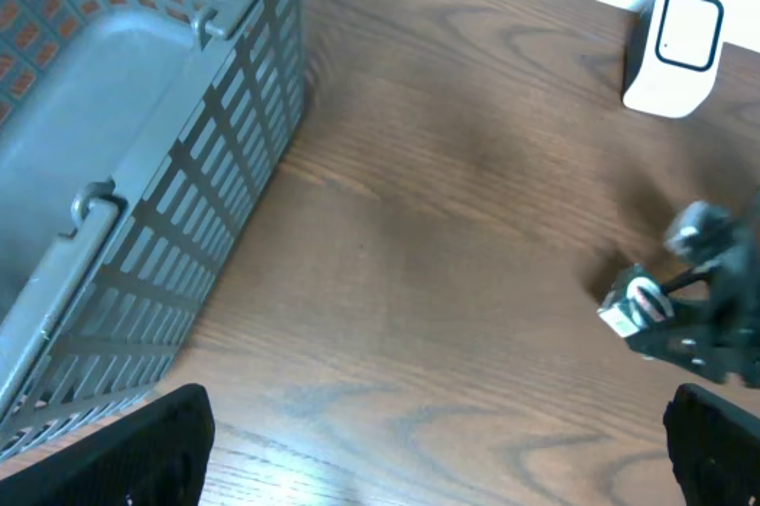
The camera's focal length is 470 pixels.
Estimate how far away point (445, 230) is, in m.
0.51
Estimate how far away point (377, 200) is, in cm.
50.9
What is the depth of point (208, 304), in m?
0.46
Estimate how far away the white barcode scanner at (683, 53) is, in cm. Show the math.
Physical span ~ 9.8 cm
Opposite edges: (631, 43), (717, 61)
Span in the image = sqrt((717 - 631)**2 + (61 - 43)**2) = 88 px
Distance from the camera = focal length * physical span / span in the image = 470 * 9.8 / 88 = 52.3 cm
